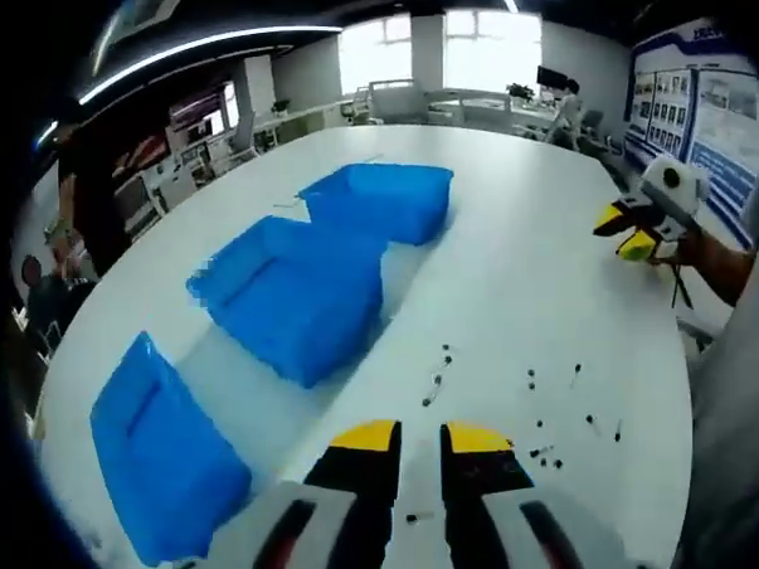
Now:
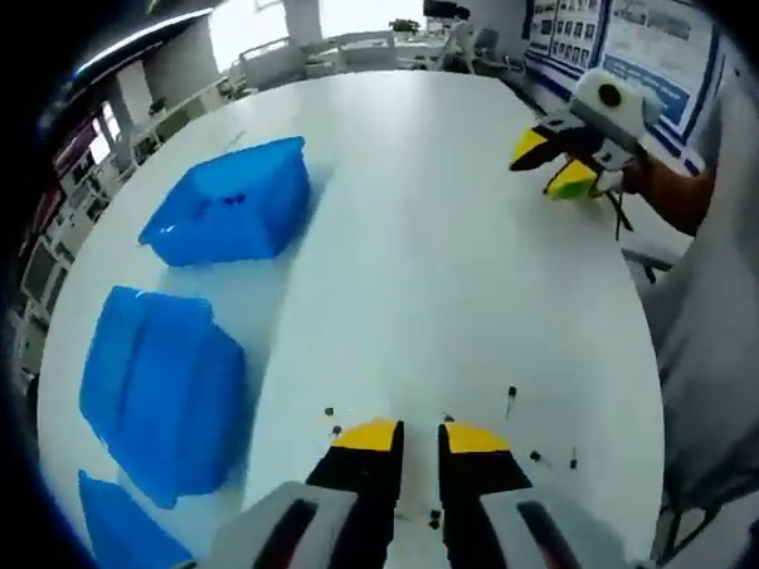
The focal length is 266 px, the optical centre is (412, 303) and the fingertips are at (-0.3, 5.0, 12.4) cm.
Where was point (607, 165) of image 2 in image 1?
[665, 236]
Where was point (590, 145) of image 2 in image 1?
[655, 220]
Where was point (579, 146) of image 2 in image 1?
[646, 220]
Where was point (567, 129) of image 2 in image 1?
[638, 205]
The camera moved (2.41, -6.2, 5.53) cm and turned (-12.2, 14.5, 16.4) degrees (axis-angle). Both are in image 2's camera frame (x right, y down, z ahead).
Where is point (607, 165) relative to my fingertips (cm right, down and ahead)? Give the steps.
Same point in image 1: (665, 236)
Lens distortion: too large to triangulate
Depth ≈ 15.0 cm
Right of the camera ≈ 15.8 cm
Down from the camera ≈ -11.2 cm
Offset = (right, down, depth) − fingertips = (15.8, -11.2, 15.0) − (-0.3, 5.0, 12.4) = (16.1, -16.2, 2.6) cm
Between the fingers? no
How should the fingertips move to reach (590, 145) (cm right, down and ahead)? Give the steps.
Same point in image 1: (655, 220)
Lens distortion: too large to triangulate
Depth ≈ 16.9 cm
Right of the camera ≈ 16.3 cm
Down from the camera ≈ -14.4 cm
Offset = (right, down, depth) − fingertips = (16.3, -14.4, 16.9) − (-0.3, 5.0, 12.4) = (16.6, -19.4, 4.5) cm
Between the fingers? no
